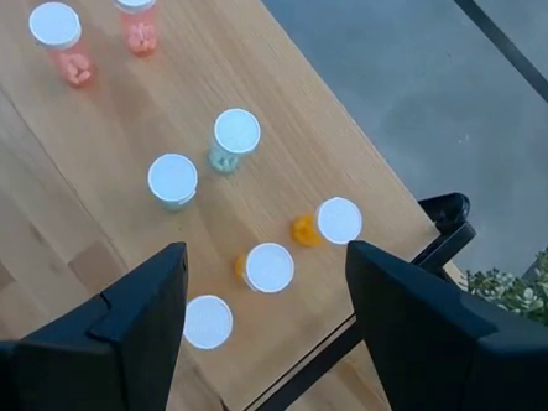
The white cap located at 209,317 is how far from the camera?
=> Depth: 20.4 centimetres.
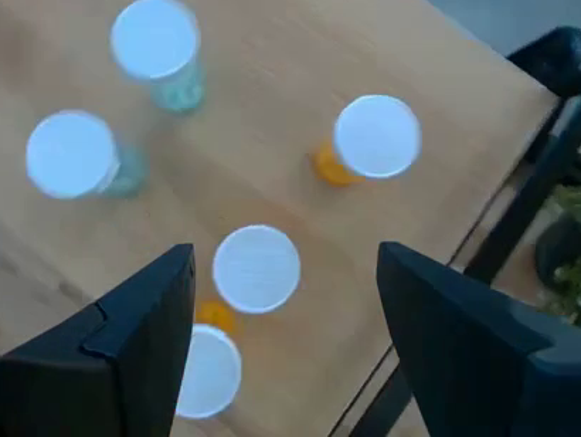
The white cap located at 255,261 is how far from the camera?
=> Depth: 14.0 centimetres.
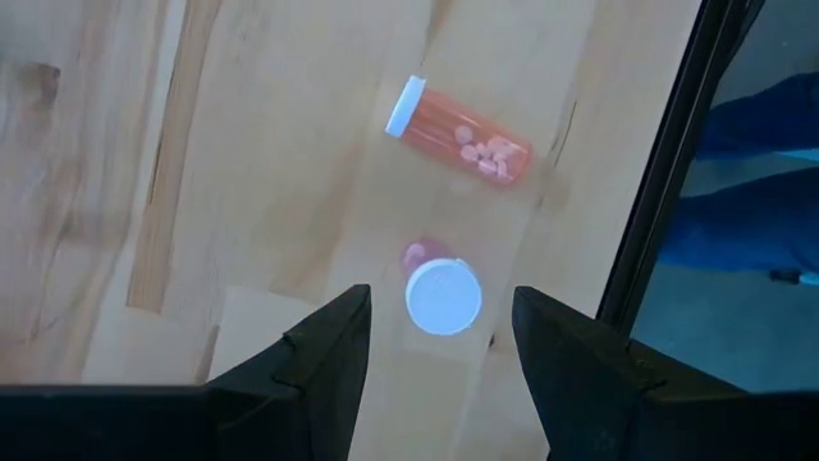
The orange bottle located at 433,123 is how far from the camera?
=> Depth: 20.2 centimetres.
